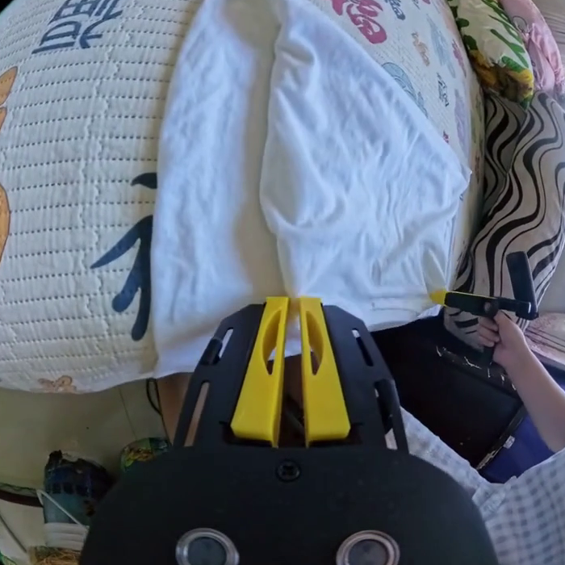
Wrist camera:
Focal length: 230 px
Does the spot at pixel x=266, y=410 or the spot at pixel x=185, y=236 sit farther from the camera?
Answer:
It would be the spot at pixel x=185, y=236.
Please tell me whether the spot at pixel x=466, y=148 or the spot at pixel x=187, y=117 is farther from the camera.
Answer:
The spot at pixel x=466, y=148, I'd say.
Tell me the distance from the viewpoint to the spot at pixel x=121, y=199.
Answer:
Depth: 4.2 inches.
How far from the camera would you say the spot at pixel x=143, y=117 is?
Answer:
Its depth is about 3.8 inches.
